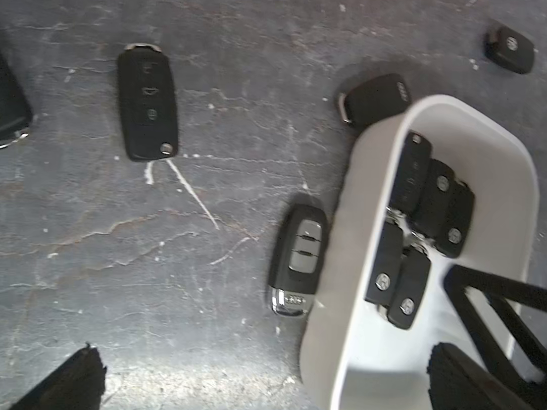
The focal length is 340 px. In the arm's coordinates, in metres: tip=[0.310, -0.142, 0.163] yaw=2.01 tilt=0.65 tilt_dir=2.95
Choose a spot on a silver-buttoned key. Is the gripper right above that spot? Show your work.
Silver-buttoned key: at (298, 255)
Where the gripper would land: (175, 266)
Error right in the image ≈ 0.087 m
Error up in the image ≈ 0.003 m
Image right, in the arm's axes = (cos(yaw), sin(yaw)) = (cos(2.01), sin(2.01)) = (-0.425, 0.905)
Image up, in the arm's axes = (-sin(yaw), cos(yaw)) = (-0.905, -0.425)
Move = error right · image right + error up · image up = 0.087 · (-0.425, 0.905) + 0.003 · (-0.905, -0.425) = (-0.040, 0.077) m
New position = tip + move = (0.310, -0.142) + (-0.040, 0.077) = (0.270, -0.065) m
Length of the move = √((-0.040)² + 0.077²) = 0.087 m
Lined up (within 0.02 m)? 0.087 ≥ 0.02, so no
